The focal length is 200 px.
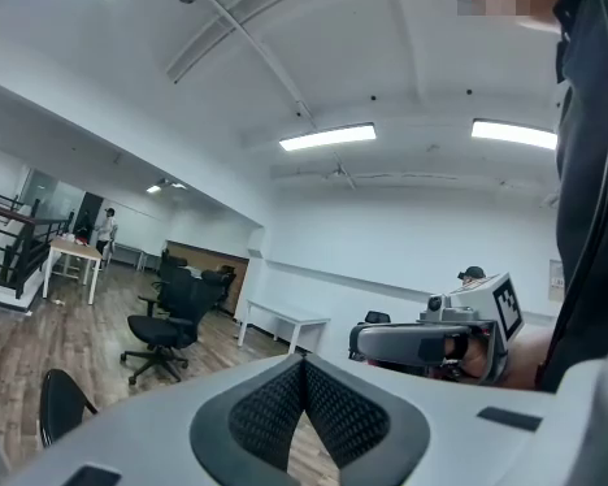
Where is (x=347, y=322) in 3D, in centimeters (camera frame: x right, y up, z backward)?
(69.7, -126.0, -290.7)

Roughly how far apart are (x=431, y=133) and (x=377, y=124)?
70.9 centimetres

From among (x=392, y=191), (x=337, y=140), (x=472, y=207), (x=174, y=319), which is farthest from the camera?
(x=392, y=191)

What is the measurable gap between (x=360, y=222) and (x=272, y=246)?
184.7 cm

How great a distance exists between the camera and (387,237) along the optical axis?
2987 millimetres

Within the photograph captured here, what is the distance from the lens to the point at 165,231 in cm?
547.6

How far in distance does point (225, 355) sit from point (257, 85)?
355.3 cm

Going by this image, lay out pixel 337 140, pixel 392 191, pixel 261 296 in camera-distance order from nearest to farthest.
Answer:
pixel 337 140 < pixel 392 191 < pixel 261 296

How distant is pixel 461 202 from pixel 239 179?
372.7 centimetres

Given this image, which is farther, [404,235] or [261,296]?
[261,296]

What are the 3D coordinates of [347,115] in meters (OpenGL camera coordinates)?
(0.560, 1.659, -2.297)

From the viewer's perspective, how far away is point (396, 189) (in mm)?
3143

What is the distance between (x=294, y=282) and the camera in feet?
11.881

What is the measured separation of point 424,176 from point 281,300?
3.220m

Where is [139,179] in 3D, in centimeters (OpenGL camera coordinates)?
(-489.1, 199.9, -476.1)

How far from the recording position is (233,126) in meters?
3.005

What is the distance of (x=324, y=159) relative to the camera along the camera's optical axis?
3279 mm

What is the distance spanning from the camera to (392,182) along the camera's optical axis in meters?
3.103

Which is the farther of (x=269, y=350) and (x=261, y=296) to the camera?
(x=261, y=296)

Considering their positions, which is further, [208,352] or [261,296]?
[261,296]

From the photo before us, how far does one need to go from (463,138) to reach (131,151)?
13.456 feet

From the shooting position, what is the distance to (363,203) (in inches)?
132.30

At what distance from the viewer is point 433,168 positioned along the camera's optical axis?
253.2cm
